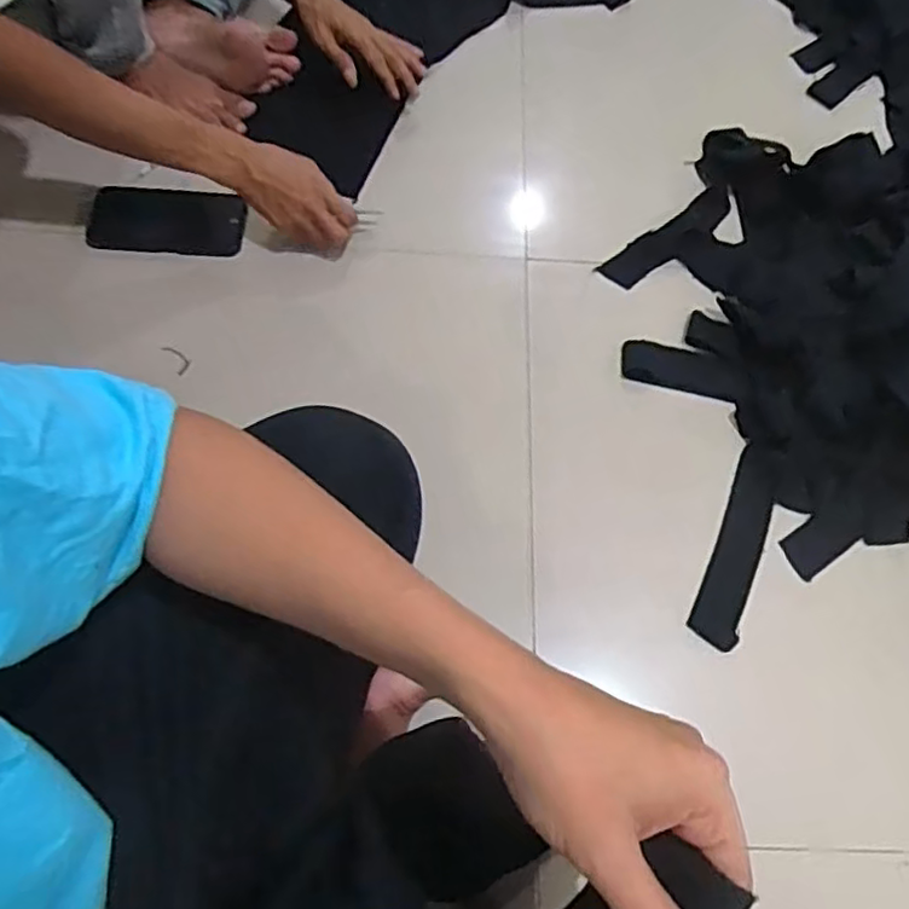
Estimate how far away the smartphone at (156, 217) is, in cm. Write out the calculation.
Opposite edges: (87, 217), (245, 228)
Physical size parallel to the image plane ≈ 17.8 cm
Apparent size = √((245 - 87)² + (228 - 217)²) = 158 px
Focal length ≈ 740 px
Depth = focal length × physical size / apparent size = 740 × 17.8 / 158 = 83.4 cm
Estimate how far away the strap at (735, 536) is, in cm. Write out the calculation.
Opposite edges: (758, 450), (698, 637)
Physical size parallel to the image plane ≈ 19.6 cm
Apparent size = √((758 - 698)² + (637 - 450)²) = 196 px
Depth = focal length × physical size / apparent size = 740 × 19.6 / 196 = 74.0 cm
